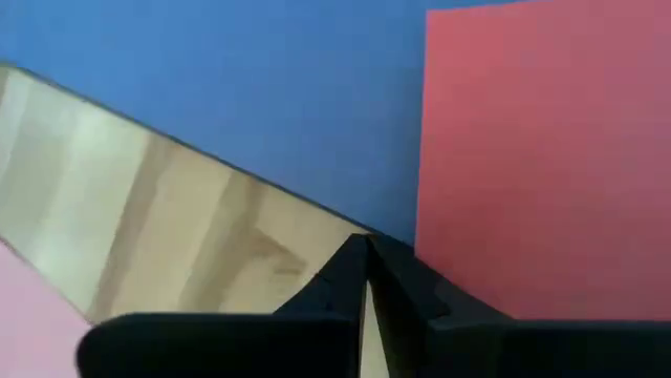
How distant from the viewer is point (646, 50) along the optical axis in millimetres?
83

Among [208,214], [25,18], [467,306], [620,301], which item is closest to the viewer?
[467,306]

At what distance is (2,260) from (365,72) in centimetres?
20.5

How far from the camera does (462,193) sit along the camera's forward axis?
10.2 centimetres

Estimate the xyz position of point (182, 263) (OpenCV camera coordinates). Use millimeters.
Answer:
(-61, 28, 133)

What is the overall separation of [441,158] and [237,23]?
0.280 ft

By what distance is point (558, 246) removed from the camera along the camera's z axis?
9.5 cm

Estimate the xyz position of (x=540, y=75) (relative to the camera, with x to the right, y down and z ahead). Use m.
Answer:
(0.057, -0.033, 0.095)

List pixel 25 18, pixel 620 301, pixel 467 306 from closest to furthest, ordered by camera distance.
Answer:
1. pixel 467 306
2. pixel 620 301
3. pixel 25 18

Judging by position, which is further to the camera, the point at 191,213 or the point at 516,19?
the point at 191,213

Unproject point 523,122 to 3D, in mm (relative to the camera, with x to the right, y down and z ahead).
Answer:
(53, -20, 97)

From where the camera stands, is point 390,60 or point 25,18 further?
point 25,18

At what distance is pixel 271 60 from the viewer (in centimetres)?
11.6

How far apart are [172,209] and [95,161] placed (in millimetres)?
47

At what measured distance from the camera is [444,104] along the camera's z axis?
0.101 meters

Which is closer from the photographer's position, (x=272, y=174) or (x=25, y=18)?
(x=272, y=174)

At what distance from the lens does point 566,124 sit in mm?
94

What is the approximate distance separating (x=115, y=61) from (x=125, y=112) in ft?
0.073

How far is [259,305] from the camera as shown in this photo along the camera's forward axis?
0.122 m

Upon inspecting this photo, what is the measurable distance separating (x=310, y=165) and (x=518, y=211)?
6.5 centimetres

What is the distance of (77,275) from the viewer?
0.506 feet

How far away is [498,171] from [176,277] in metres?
0.124

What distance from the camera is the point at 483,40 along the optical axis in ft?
0.320
